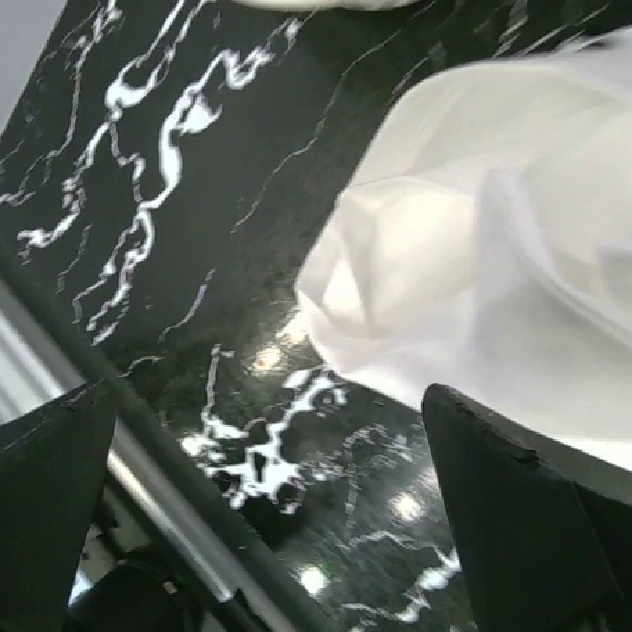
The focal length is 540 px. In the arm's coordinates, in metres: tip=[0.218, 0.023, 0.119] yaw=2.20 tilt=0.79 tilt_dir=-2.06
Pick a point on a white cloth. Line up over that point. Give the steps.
White cloth: pixel (555, 226)
Spot straight below the gripper: (363, 340)
Gap right in the image ≈ 0.074 m
Gap up in the image ≈ 0.050 m
Image right, in the arm's axes = (cos(yaw), sin(yaw)) = (cos(2.20), sin(2.20)) = (-0.589, 0.808)
Image up, in the arm's axes = (-sin(yaw), cos(yaw)) = (-0.808, -0.589)
Move = gap right * image right + gap up * image up = 0.074 * (-0.589, 0.808) + 0.050 * (-0.808, -0.589) = (-0.084, 0.030) m
New position = tip + move = (0.218, 0.023) + (-0.084, 0.030) = (0.134, 0.053) m
Length of the move = sqrt((-0.084)^2 + 0.030^2) = 0.089 m
Lined up before the move (within 0.02 m)? 0.089 >= 0.02, so no
